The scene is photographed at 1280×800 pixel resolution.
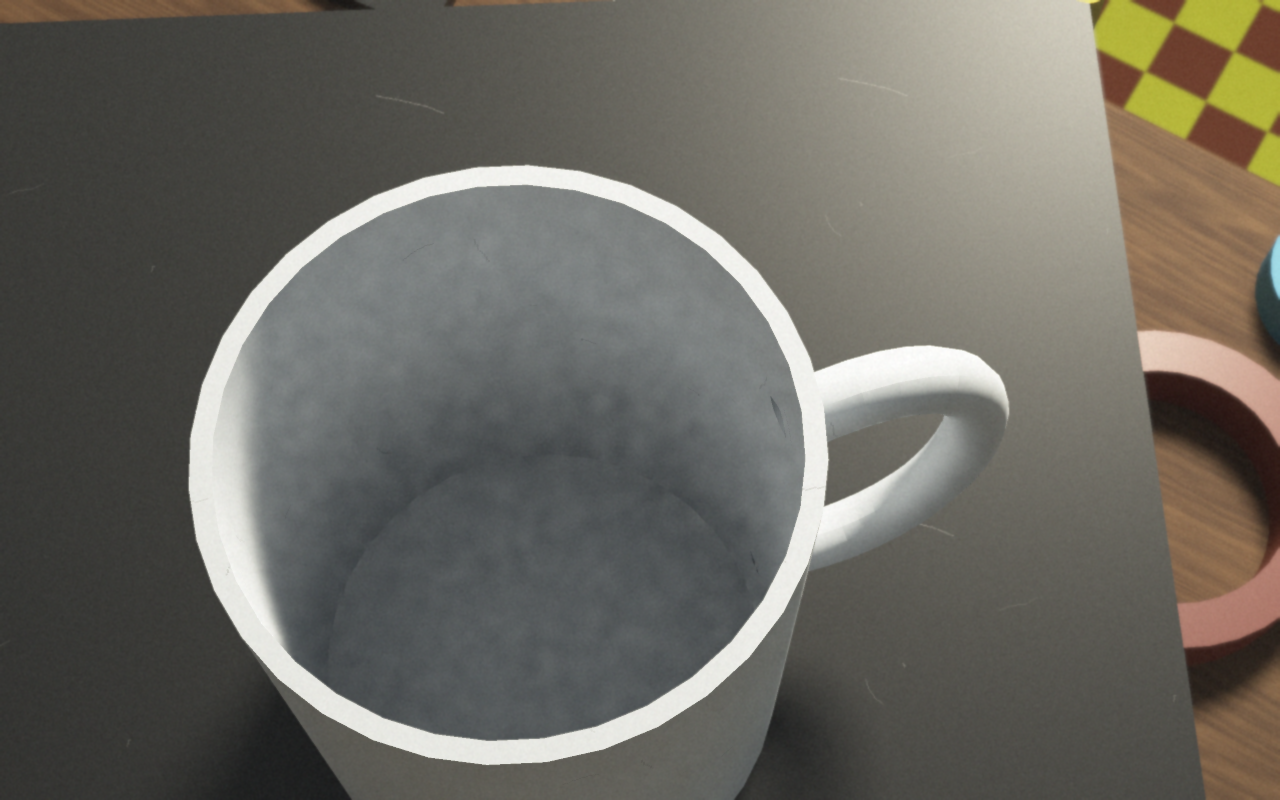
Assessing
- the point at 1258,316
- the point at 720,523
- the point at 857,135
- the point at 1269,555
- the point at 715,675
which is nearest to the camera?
the point at 715,675

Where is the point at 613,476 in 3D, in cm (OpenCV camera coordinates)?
(-0.5, 1.4, 38.5)

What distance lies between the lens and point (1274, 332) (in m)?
0.670

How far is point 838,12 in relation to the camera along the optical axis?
428mm

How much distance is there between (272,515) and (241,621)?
0.052m

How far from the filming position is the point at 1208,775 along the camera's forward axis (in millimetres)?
619

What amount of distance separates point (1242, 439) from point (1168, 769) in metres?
0.307

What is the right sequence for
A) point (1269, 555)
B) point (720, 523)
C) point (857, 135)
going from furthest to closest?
point (1269, 555)
point (857, 135)
point (720, 523)

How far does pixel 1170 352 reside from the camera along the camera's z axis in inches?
25.39

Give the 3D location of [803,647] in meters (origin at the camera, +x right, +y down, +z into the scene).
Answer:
(0.030, 0.046, 0.377)

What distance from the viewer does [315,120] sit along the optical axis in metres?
0.419

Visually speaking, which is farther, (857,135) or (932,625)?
(857,135)

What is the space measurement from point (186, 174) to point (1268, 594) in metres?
0.361

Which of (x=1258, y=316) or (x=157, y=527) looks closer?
(x=157, y=527)

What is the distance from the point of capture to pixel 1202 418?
0.662 m

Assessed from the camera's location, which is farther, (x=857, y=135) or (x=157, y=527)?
(x=857, y=135)

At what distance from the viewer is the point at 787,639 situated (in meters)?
0.297

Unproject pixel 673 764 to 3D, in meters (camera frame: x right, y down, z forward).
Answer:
(0.005, 0.051, 0.286)

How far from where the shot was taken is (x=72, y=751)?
370mm

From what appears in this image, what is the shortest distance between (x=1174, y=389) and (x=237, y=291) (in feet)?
1.162

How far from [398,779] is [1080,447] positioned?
0.168m

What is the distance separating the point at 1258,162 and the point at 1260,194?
863mm

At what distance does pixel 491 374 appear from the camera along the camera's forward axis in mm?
348
